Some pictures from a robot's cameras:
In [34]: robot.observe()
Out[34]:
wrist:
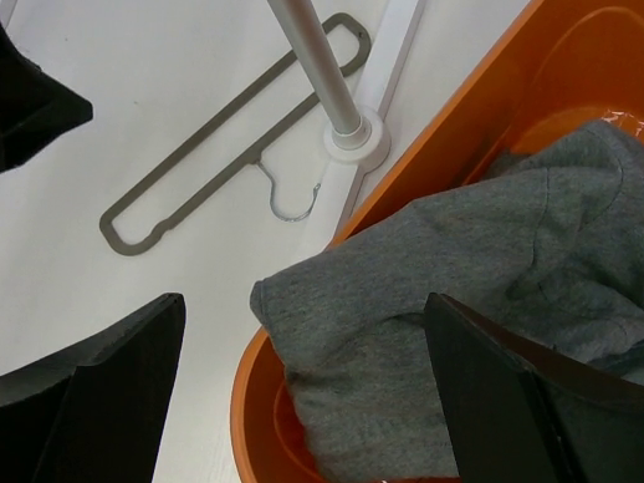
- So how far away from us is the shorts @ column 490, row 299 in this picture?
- 0.247 meters
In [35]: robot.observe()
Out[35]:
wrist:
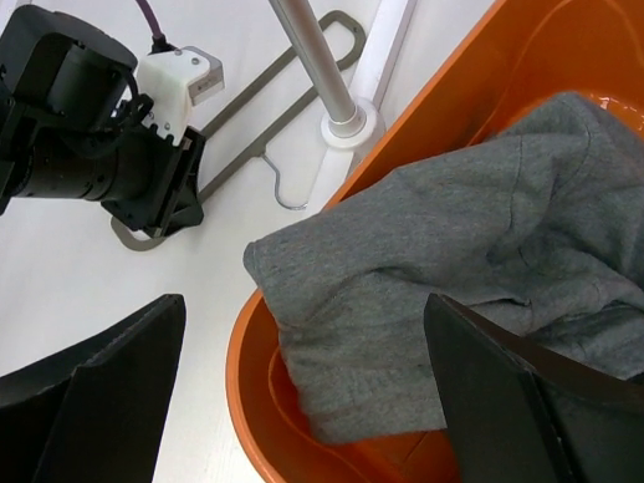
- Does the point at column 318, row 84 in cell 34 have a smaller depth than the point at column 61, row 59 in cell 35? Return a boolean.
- false
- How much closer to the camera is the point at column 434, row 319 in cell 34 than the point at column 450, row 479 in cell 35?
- 0.206 meters
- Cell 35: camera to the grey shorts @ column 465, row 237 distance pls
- 0.248 meters
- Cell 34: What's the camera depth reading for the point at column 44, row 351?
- 0.484 meters
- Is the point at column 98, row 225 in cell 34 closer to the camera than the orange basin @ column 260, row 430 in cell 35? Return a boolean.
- false
